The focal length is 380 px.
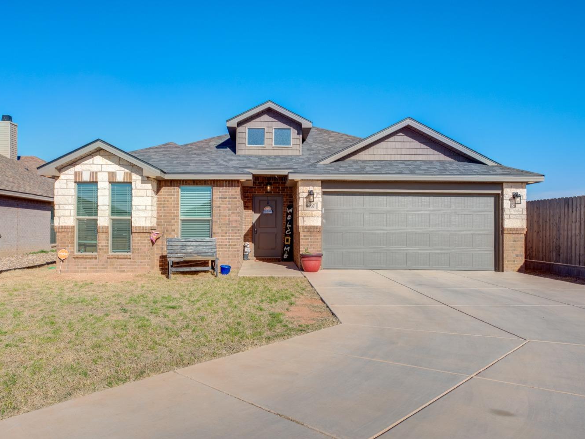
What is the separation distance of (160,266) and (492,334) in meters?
9.03

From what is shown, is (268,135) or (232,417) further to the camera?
(268,135)

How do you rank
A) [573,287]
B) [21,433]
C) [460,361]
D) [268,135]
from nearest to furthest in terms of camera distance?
[21,433] → [460,361] → [573,287] → [268,135]

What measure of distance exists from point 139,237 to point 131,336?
612 cm

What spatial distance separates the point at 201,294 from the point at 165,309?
1387 mm

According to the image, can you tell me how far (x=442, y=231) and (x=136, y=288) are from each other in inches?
359

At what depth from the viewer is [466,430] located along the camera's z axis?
2.88 metres

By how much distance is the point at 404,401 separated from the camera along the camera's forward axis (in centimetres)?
333

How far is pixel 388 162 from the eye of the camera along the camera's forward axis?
43.6 feet

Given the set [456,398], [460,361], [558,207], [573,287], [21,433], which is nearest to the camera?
[21,433]

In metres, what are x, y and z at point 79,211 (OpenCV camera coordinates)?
(-6.05, -0.24, 10.70)

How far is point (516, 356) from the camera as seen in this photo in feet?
14.7

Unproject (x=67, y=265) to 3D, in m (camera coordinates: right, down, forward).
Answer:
(-6.37, 1.31, 10.68)

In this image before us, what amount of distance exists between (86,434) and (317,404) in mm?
1780

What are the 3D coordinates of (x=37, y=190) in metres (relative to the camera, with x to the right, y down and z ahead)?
(-12.00, -1.35, 17.72)

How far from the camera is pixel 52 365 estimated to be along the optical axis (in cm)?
402

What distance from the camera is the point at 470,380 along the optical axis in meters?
3.78

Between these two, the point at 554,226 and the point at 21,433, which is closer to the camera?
the point at 21,433

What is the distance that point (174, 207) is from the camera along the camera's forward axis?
11409 millimetres

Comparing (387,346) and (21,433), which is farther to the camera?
(387,346)

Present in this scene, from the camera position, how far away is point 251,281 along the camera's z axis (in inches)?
380

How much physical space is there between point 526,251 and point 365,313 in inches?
381

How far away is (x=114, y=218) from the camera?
10705 mm
